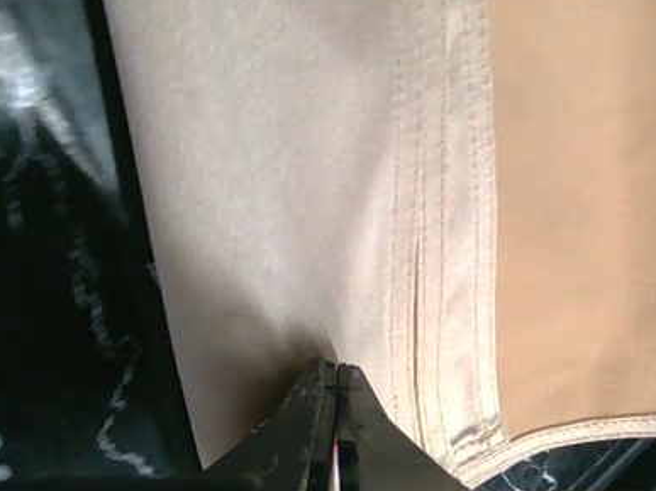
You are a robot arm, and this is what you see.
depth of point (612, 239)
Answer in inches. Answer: 7.3 inches
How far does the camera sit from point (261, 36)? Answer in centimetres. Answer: 12.4 centimetres
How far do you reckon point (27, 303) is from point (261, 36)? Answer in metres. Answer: 0.063 metres
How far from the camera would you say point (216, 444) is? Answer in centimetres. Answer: 14.1 centimetres
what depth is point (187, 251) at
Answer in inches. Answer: 4.9 inches
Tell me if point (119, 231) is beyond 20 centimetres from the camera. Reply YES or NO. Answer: NO
